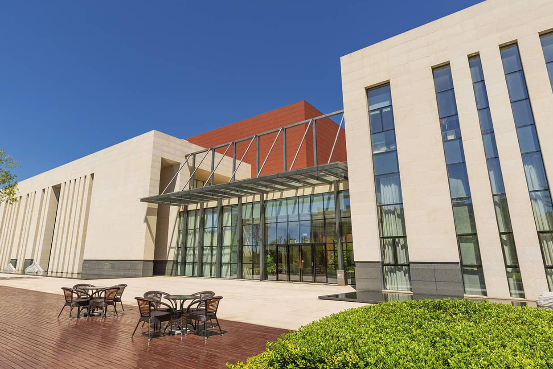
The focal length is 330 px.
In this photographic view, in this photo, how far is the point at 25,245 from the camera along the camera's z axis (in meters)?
41.0

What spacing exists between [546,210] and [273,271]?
17470 mm

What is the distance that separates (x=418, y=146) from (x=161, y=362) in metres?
15.7

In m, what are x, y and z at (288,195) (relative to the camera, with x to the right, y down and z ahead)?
(0.83, 0.90, 26.65)

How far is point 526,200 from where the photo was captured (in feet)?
48.3

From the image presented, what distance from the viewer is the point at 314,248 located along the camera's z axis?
24.7 m

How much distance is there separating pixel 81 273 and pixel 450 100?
119 ft

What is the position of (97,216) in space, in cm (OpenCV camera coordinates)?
(-1895, 336, 3309)

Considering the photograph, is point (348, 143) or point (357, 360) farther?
point (348, 143)

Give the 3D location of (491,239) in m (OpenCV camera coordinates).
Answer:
(9.23, 2.37, 15.20)

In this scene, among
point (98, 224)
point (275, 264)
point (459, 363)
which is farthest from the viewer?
point (98, 224)

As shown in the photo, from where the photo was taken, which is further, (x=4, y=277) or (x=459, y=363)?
(x=4, y=277)

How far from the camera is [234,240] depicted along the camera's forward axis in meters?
28.7

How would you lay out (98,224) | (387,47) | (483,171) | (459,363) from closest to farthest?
(459,363)
(483,171)
(387,47)
(98,224)

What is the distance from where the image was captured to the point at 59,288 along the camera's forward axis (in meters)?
18.7

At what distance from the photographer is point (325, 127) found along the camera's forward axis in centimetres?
4220

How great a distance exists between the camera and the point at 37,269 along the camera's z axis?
33.3m

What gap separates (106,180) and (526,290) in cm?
3449

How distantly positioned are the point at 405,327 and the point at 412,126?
14989mm

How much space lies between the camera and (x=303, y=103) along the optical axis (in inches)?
1556

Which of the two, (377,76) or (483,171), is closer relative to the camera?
(483,171)

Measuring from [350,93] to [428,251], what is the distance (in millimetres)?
9967

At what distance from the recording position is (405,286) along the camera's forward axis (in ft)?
56.1
